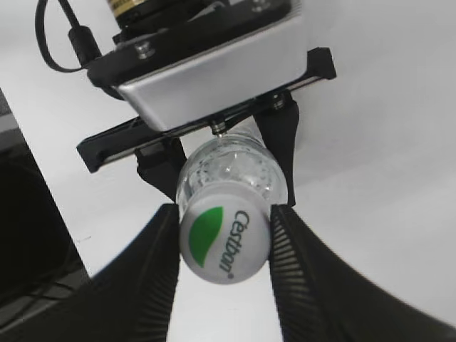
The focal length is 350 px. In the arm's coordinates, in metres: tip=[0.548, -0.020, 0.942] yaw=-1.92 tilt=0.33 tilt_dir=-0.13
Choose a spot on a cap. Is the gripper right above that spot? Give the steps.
Cap: at (224, 244)
Where the gripper would land: (226, 231)
Error right in the image ≈ 0.000 m
Error up in the image ≈ 0.001 m
Image right, in the arm's axes = (cos(yaw), sin(yaw)) = (cos(-1.92), sin(-1.92)) = (-0.342, -0.940)
Image up, in the arm's axes = (-sin(yaw), cos(yaw)) = (0.940, -0.342)
Move = error right * image right + error up * image up = 0.000 * (-0.342, -0.940) + 0.001 * (0.940, -0.342) = (0.001, 0.000) m
Target = tip + move = (0.548, -0.020) + (0.001, 0.000) = (0.549, -0.020) m
Distance to move = sqrt(0.001^2 + 0.000^2) = 0.001 m
Lined up (within 0.02 m)? 0.001 < 0.02, so yes
